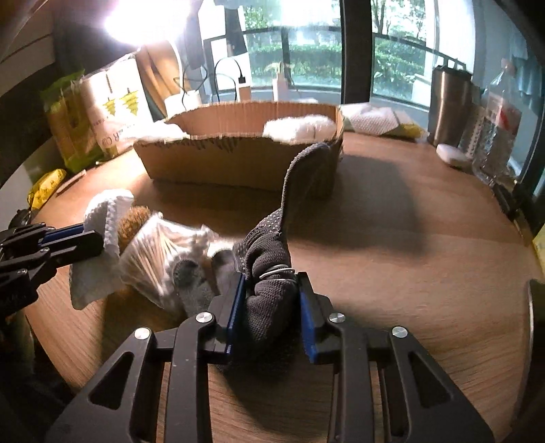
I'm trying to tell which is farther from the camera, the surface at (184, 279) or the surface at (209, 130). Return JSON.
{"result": "surface at (209, 130)"}
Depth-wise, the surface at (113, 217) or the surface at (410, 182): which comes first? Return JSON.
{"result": "surface at (113, 217)"}
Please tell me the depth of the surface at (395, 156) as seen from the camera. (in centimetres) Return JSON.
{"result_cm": 26.4}
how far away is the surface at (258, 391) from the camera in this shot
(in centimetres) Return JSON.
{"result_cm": 9.8}
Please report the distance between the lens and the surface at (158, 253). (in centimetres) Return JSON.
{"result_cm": 13.7}
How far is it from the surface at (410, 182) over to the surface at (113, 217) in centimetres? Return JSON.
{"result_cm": 30.7}
